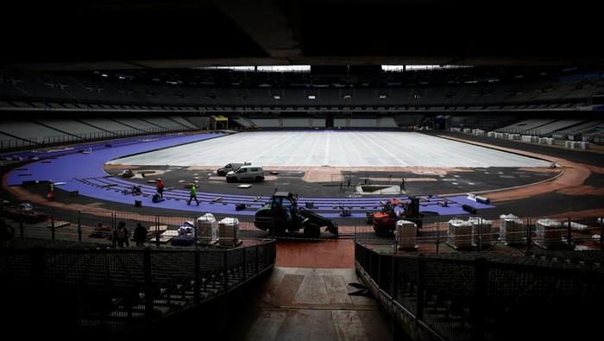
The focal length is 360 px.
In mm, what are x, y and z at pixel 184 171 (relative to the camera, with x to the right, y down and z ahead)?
(-10651, 78, 32750)

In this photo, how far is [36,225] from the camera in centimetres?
1691

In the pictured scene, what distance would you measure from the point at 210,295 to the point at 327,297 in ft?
12.6

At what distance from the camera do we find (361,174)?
1217 inches

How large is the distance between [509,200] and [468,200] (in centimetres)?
238

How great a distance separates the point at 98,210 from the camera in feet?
66.2

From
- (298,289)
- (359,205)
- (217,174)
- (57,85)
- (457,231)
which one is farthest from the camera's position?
(57,85)

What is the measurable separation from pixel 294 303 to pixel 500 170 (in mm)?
29767

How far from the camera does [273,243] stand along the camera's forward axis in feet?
41.0

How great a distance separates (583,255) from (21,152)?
54961 millimetres

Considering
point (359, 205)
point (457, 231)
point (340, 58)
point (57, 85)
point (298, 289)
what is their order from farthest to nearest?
1. point (57, 85)
2. point (359, 205)
3. point (457, 231)
4. point (298, 289)
5. point (340, 58)

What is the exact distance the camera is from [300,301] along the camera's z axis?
8.94 meters

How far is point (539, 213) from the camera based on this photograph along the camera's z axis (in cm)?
1925

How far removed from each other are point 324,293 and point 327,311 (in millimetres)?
1488

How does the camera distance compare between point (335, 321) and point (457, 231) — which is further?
point (457, 231)

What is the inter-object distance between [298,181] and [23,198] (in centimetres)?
1803

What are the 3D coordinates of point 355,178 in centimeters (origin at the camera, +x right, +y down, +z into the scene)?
(432, 63, 2945)

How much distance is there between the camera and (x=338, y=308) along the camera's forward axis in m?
8.41

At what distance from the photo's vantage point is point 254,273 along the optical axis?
9.78 metres

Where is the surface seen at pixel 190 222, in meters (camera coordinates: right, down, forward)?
(-5.45, 2.52, 17.66)

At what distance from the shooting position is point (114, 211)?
20.2m

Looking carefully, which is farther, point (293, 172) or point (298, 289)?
point (293, 172)

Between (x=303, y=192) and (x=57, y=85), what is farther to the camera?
(x=57, y=85)
